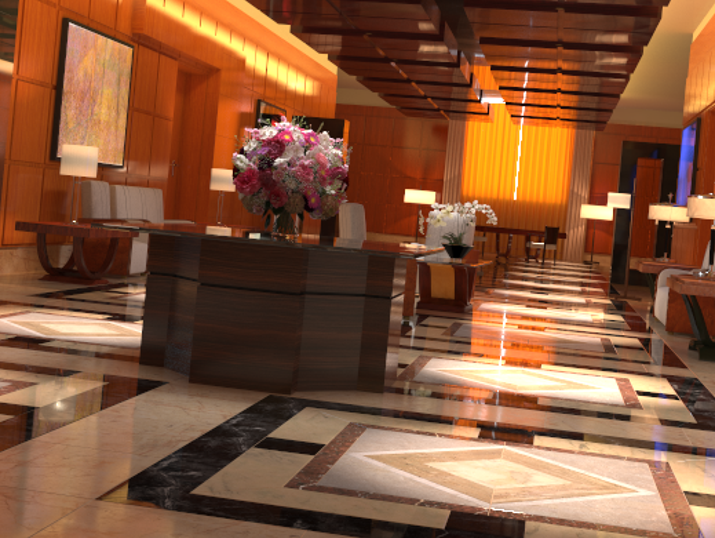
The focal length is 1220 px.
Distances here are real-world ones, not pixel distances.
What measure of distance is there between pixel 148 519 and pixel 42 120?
29.7ft

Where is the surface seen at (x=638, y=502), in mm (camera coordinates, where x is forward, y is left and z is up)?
(4357, -979, -812)

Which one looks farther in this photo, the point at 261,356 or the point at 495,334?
the point at 495,334

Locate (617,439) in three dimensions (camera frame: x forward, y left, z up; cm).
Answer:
(562, -117, -76)

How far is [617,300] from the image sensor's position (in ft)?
54.5

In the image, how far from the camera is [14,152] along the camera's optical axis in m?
11.4

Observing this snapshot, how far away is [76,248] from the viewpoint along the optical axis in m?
10.9

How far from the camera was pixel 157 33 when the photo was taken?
14606mm

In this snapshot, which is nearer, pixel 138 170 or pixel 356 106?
pixel 138 170

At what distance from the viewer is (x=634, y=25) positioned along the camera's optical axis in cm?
1396

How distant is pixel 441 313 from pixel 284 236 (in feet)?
17.2

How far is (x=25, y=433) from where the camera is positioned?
4.49 metres

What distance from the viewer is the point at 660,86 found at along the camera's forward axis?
27081mm

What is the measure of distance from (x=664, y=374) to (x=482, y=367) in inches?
55.2

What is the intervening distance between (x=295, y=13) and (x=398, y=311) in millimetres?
9226

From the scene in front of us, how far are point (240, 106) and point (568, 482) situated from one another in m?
14.7

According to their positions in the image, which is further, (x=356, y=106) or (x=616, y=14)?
(x=356, y=106)

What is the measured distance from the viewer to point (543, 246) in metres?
27.5

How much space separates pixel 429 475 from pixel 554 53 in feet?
42.9

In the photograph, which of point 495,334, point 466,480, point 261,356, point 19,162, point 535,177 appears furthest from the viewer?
point 535,177

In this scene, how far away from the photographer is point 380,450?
4835 millimetres

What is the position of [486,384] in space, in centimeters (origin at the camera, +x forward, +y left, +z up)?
(704, -74, -65)

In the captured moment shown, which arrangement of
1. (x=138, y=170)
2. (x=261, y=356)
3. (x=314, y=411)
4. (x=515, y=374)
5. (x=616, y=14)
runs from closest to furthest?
1. (x=314, y=411)
2. (x=261, y=356)
3. (x=515, y=374)
4. (x=616, y=14)
5. (x=138, y=170)
